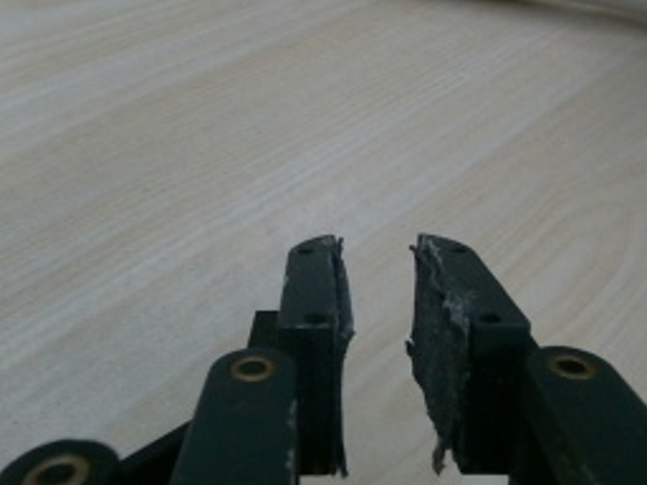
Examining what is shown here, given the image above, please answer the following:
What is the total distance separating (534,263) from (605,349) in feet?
0.11

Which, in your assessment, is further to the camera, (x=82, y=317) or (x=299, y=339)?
(x=82, y=317)

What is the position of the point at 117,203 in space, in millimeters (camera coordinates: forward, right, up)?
(158, -59, 11)

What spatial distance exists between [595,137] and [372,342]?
0.444ft

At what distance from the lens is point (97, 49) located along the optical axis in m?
0.18

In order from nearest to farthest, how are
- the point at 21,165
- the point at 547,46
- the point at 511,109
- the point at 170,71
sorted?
the point at 21,165 < the point at 170,71 < the point at 511,109 < the point at 547,46

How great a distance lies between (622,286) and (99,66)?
0.627ft

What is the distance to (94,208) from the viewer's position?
0.16 m

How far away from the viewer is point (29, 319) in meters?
0.14

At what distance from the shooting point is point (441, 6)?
0.772 ft

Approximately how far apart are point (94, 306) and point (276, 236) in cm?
5.4

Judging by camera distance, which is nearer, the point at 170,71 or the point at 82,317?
the point at 82,317

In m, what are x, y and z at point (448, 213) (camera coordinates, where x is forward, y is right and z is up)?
(0.184, 0.042, 0.010)

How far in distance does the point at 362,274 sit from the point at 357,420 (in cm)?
4.3

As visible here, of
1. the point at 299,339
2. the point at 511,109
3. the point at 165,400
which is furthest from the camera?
the point at 511,109

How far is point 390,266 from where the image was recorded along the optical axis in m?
0.17

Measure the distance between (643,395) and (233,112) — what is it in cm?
15.9

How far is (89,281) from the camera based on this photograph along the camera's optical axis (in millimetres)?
146

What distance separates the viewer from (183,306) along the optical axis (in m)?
0.15

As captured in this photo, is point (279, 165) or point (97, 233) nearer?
point (97, 233)

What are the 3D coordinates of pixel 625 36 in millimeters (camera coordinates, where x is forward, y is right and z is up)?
(259, 145, 99)

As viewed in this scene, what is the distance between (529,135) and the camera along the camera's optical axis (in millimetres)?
211

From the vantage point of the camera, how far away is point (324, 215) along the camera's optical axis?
0.567 ft
